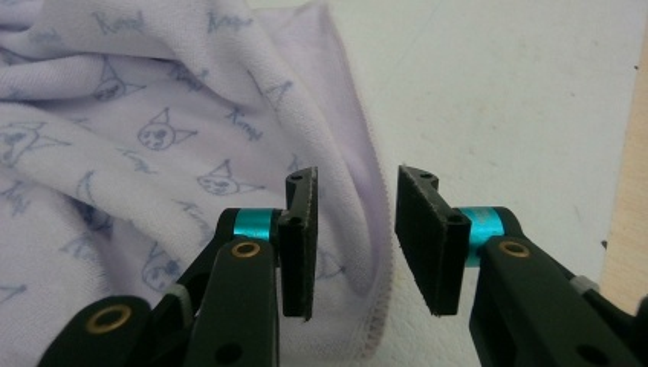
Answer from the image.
Question: What distance separates the cloth seen at (153,115) from the camera?
Answer: 6.7 inches

Question: What distance separates the spot at (352,170) from the camera?
Answer: 6.1 inches

Question: What distance separates the spot at (367,332) from the camera?
Answer: 4.7 inches

Question: What distance separates the spot at (297,116) from the camera?
Answer: 5.3 inches

Question: What distance separates the spot at (133,201) from the camera?
Answer: 4.7 inches

Question: What distance separates the spot at (558,178) from the camera?
Answer: 6.1 inches

Question: From this vantage point, how far off is the spot at (554,239)?
Answer: 5.5 inches

Question: please estimate depth for the spot at (63,54)
Answer: 6.6 inches

